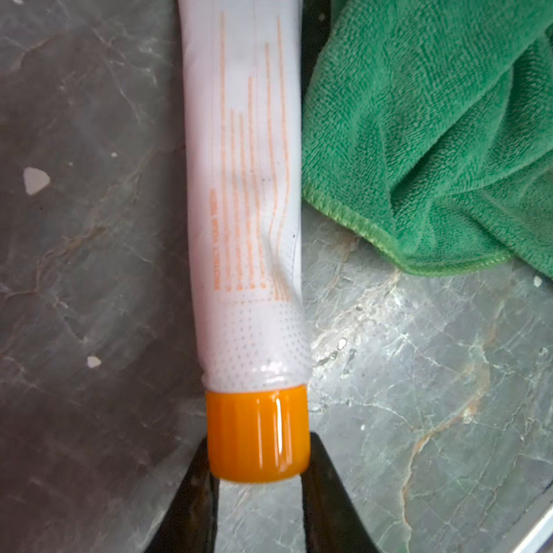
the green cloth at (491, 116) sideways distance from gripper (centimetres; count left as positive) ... -8.7
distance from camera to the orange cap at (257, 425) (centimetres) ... 7.6
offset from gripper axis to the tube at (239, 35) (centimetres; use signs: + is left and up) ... (0.7, 10.7)
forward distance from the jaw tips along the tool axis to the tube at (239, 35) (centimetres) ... 5.8
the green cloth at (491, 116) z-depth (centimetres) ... 11.7
